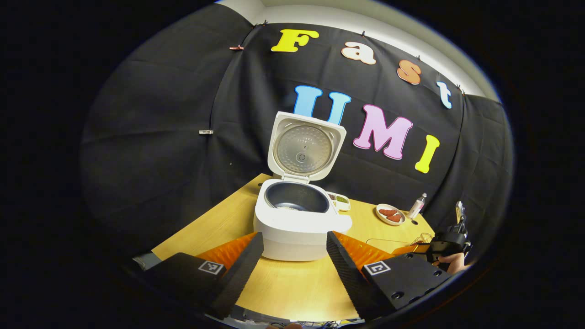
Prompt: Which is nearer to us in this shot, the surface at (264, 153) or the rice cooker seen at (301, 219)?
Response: The rice cooker seen at (301, 219)

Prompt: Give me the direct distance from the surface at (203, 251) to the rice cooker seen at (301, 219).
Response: 0.312 m

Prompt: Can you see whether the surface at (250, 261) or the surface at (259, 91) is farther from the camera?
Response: The surface at (259, 91)

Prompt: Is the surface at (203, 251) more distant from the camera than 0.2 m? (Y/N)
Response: Y

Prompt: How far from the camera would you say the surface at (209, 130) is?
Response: 0.784 m

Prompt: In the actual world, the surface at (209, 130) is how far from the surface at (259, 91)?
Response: 0.421 m

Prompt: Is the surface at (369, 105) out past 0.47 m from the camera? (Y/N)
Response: Y

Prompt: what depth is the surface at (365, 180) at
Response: 0.863 m

